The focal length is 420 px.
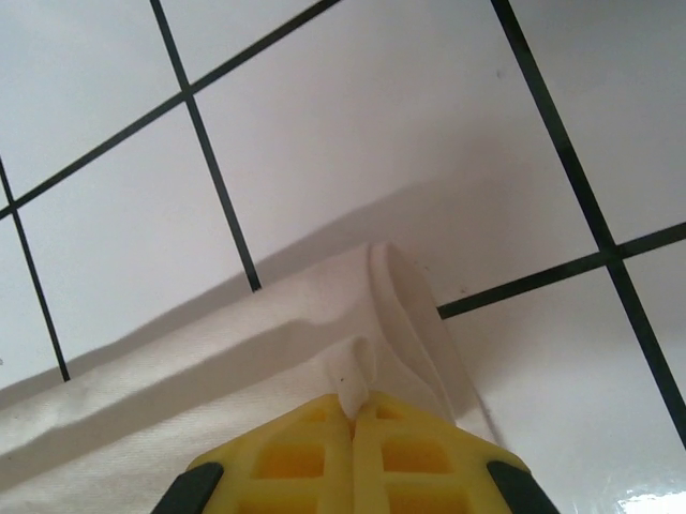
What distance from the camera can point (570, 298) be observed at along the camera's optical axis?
0.361ft

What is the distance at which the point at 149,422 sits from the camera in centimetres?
15.1

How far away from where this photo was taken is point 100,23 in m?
0.159

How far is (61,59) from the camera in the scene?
166 mm

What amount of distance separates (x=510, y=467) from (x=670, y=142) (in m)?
0.090

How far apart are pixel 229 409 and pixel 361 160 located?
0.091 meters

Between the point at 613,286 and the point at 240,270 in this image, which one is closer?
the point at 613,286

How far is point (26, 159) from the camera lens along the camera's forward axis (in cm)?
17.6

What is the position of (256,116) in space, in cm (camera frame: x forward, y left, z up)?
(13.8, 2.8, 4.8)

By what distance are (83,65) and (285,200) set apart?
0.104 metres

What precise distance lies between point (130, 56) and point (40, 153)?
59 mm

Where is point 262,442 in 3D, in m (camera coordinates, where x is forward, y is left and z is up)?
(0.070, 0.013, -0.030)

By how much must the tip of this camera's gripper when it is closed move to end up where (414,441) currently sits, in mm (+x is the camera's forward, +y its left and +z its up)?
(-23, -10, 4)

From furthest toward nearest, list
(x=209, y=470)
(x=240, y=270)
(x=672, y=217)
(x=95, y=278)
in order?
(x=95, y=278), (x=240, y=270), (x=672, y=217), (x=209, y=470)

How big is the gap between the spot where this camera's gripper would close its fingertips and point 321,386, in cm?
3.4

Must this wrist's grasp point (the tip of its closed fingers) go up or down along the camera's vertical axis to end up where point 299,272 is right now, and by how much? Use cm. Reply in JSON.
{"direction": "up", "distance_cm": 3.1}

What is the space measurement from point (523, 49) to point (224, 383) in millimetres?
134

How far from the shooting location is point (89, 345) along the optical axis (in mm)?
168

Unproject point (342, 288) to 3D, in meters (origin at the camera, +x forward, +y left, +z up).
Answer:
(0.126, 0.000, -0.008)

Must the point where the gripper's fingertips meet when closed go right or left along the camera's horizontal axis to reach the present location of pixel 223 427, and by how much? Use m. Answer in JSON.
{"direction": "left", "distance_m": 0.042}

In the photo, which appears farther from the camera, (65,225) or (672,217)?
(65,225)

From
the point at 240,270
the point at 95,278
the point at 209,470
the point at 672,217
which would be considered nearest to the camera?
the point at 209,470

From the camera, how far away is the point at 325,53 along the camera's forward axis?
0.425 feet

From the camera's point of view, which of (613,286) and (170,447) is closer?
(613,286)

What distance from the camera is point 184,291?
0.496ft

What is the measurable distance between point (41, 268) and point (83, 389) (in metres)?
0.055

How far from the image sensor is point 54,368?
0.176 metres
